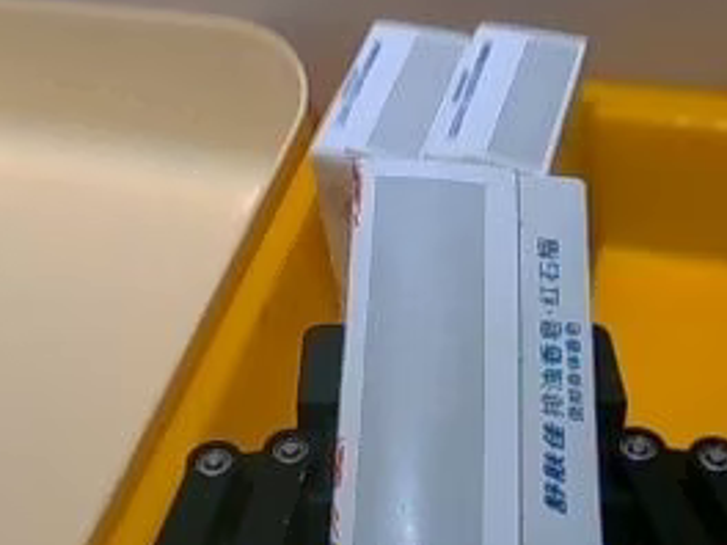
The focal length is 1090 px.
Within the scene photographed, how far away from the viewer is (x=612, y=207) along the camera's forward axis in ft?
1.256

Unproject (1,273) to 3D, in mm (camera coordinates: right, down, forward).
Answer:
(-147, 0, 448)

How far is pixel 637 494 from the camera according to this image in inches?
5.79

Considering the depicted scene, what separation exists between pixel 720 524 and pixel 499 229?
4.8cm

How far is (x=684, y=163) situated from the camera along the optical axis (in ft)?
1.167

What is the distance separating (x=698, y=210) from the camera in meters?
0.370

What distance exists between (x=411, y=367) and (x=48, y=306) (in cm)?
31.5

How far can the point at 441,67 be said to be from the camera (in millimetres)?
327

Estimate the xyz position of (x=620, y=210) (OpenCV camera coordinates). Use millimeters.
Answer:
(91, -22, 383)

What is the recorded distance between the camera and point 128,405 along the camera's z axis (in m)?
0.398

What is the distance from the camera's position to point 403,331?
148mm

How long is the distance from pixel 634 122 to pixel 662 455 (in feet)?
0.708

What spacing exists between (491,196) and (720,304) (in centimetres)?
24.8

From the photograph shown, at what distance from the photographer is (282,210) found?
34.6 centimetres

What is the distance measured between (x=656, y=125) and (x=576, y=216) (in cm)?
20.8

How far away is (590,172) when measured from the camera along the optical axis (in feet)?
1.221

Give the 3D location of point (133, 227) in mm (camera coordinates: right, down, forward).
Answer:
(-94, -20, 450)

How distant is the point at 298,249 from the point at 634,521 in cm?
20.7
